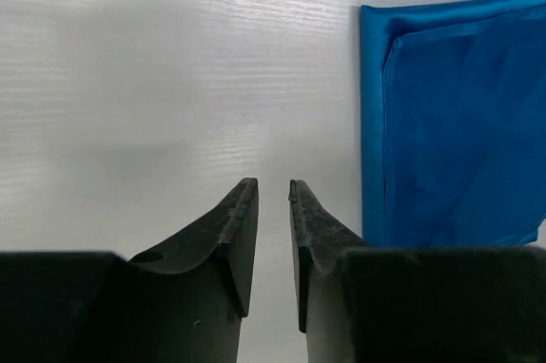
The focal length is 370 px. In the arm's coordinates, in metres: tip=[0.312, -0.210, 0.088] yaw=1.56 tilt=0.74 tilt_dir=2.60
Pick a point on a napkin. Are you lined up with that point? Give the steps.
Napkin: at (466, 122)
Where the gripper would land if lowered straight down: (222, 143)
Offset right in the picture ≈ 0.198 m
Offset up in the picture ≈ -0.006 m (measured in the arm's xy plane; from this camera angle, the point appears above the landing spot)
Picture right, in the arm's axes = (cos(yaw), sin(yaw)) = (cos(1.56), sin(1.56)) = (0.011, 1.000)
Picture up, in the arm's axes = (-sin(yaw), cos(yaw)) = (-1.000, 0.011)
Move = offset right · picture right + offset up · picture up = 0.198 · (0.011, 1.000) + (-0.006) · (-1.000, 0.011) = (0.008, 0.198) m
New position = tip + move = (0.312, -0.210) + (0.008, 0.198) = (0.320, -0.012) m
Distance to move = √(0.008² + 0.198²) = 0.198 m
Lined up (within 0.02 m)? 0.198 ≥ 0.02, so no
